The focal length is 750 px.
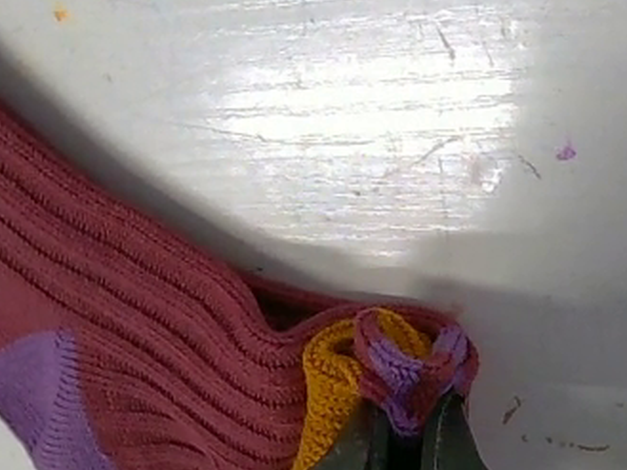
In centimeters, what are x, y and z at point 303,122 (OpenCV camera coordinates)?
(-0.1, -2.0, 14.2)

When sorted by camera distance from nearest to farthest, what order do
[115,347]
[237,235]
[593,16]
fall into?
[593,16] < [237,235] < [115,347]

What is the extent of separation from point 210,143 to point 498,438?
8.7 centimetres

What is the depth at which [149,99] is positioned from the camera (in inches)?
6.07

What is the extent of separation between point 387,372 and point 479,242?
29mm

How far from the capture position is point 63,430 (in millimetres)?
202

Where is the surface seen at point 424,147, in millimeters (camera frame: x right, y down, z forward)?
(20, -15, 134)

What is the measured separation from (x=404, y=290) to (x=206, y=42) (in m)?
0.059

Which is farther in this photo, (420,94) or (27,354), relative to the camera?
(27,354)

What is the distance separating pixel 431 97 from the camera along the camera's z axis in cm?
12.8

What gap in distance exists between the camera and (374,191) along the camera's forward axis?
0.467 ft

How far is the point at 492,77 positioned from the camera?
122 mm

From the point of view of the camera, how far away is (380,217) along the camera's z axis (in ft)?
0.475

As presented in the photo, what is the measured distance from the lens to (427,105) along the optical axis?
0.129 metres

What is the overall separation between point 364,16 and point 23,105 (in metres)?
0.080

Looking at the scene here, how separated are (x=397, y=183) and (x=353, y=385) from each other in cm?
3.9

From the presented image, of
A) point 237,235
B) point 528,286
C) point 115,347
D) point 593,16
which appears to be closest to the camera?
point 593,16

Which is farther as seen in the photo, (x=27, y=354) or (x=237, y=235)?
(x=27, y=354)

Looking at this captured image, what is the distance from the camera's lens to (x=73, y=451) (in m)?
0.203

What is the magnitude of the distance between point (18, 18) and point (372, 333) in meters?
0.091

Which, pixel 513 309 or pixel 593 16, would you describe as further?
pixel 513 309

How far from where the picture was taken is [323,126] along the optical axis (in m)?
0.141

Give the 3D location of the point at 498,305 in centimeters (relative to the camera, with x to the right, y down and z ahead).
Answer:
(3.6, 1.4, 14.3)
